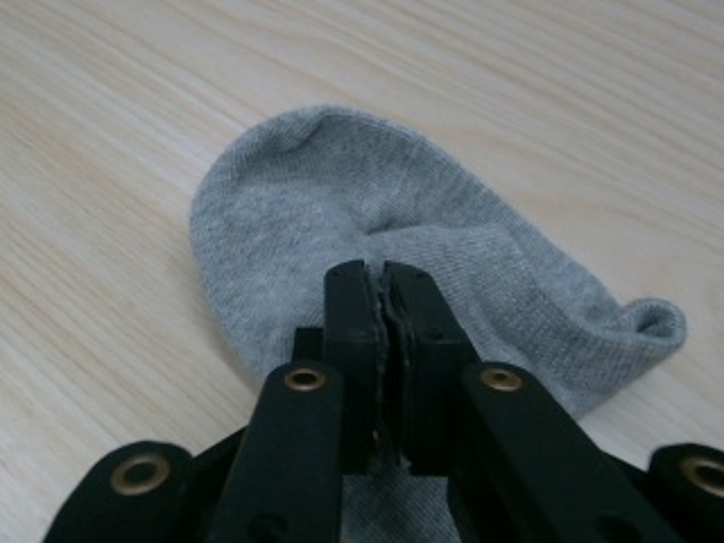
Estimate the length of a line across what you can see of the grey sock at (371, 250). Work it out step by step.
True size ≈ 8.6 cm
Edges: (194, 229), (596, 278)
Size in the image = √((596 - 194)² + (278 - 229)²) = 405 px
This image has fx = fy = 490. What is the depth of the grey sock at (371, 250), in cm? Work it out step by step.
Depth = focal length × true size / size in the image = 490 × 8.6 / 405 = 10.4 cm
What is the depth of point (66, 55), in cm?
15.7
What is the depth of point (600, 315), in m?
0.099
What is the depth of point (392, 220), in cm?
11.3
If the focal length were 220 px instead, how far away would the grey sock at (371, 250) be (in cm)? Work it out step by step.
Depth = focal length × true size / size in the image = 220 × 8.6 / 405 = 4.7 cm
